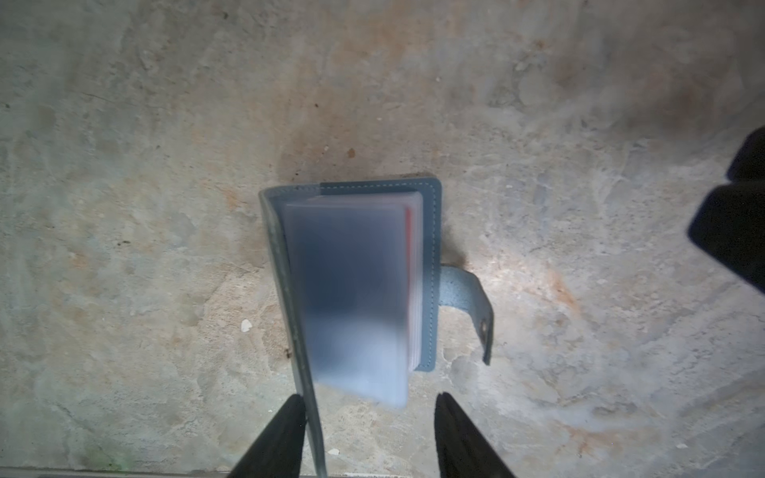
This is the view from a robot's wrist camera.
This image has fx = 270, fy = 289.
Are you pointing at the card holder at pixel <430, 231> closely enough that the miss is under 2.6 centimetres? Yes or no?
no

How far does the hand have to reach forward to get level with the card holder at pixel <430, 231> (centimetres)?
Approx. 6.3 centimetres.

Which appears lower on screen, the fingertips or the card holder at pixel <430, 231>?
The fingertips.

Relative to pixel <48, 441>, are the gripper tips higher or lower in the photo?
Higher.

